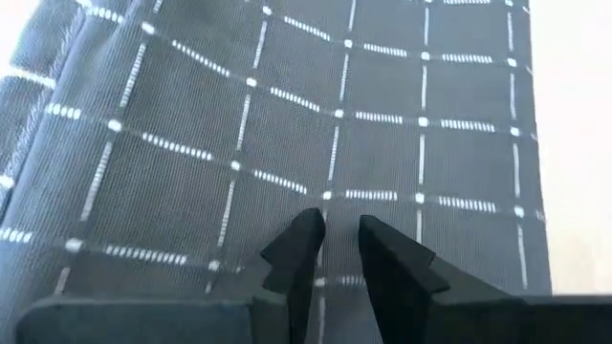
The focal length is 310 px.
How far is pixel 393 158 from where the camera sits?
12.2cm

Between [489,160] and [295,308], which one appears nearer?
[295,308]

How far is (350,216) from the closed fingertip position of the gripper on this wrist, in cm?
0.8

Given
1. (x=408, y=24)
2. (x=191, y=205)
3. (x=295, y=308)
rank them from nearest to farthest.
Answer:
1. (x=295, y=308)
2. (x=191, y=205)
3. (x=408, y=24)

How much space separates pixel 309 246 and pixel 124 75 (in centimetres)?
7.7

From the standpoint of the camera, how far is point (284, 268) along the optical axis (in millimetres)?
67

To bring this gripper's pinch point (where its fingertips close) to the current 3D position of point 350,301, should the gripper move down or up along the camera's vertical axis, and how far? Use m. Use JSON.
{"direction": "down", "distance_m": 0.025}

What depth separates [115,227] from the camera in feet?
0.29

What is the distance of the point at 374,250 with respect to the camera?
0.09m

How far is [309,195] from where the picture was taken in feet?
0.37

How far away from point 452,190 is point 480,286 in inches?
2.63

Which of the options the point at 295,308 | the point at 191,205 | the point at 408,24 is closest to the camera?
the point at 295,308

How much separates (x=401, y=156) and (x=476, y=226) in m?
0.04

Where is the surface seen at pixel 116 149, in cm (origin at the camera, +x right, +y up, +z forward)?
(-5.8, 0.8, 9.2)

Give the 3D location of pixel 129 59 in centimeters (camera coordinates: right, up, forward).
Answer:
(-5.7, 3.6, 9.7)

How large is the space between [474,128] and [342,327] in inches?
3.75

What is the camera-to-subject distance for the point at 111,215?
0.09 m

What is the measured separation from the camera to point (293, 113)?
0.394ft

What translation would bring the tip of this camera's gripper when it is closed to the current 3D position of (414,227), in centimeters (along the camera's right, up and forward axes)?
(3.0, -0.1, 0.6)

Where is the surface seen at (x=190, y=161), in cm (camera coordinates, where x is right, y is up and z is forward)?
(-3.9, 0.5, 10.2)

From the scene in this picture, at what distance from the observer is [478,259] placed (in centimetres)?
11.7

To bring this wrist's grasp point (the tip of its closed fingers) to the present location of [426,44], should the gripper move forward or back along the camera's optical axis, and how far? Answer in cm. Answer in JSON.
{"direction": "forward", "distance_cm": 2.8}

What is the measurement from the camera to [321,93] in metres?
0.12

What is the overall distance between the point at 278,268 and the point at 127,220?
5.3 centimetres

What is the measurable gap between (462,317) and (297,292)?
3.3cm

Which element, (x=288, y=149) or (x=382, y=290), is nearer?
(x=382, y=290)
